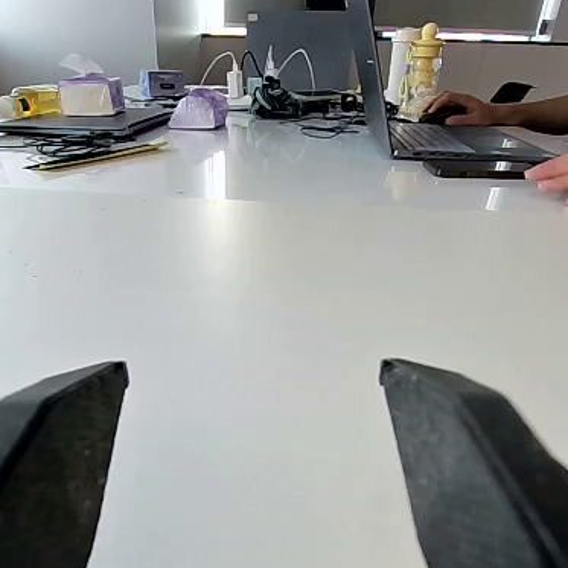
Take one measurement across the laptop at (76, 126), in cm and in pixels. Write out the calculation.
Real size ≈ 27.9 cm
Opposite edges: (4, 133), (169, 119)
Apparent size = √((169 - 4)² + (133 - 119)²) = 166 px
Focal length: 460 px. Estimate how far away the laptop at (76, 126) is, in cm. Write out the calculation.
Depth = focal length × real size / apparent size = 460 × 27.9 / 166 = 77.3 cm
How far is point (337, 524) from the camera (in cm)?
14.5
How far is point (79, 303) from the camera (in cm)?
26.9
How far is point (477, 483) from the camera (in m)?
0.06
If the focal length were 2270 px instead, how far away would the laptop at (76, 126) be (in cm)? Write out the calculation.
Depth = focal length × real size / apparent size = 2270 × 27.9 / 166 = 381.5 cm
